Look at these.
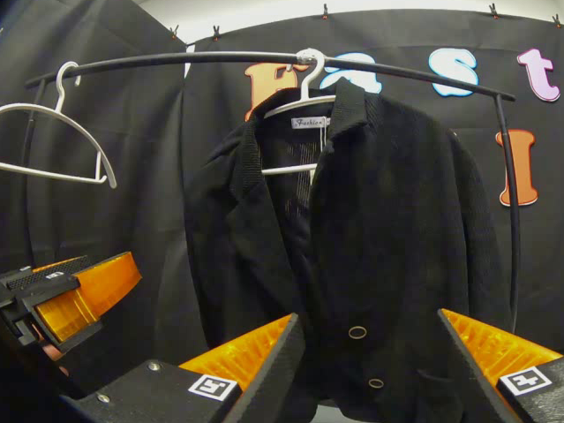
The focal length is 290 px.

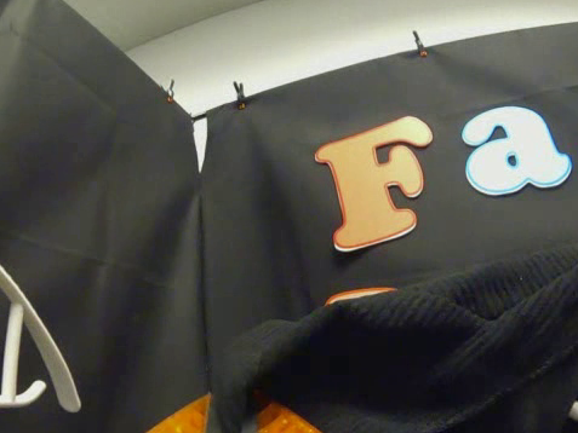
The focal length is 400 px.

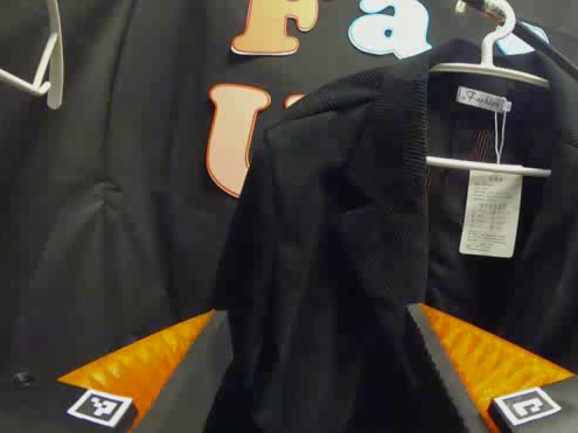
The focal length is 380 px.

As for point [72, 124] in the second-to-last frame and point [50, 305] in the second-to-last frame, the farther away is point [72, 124] in the second-to-last frame.
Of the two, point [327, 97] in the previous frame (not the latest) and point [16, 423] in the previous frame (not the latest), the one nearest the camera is point [16, 423] in the previous frame (not the latest).
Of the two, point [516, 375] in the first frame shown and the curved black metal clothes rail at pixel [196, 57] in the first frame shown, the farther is the curved black metal clothes rail at pixel [196, 57] in the first frame shown.
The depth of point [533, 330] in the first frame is 25.4 in.
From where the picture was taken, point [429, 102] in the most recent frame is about 12.1 in away.
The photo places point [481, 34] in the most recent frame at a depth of 33.8 in.
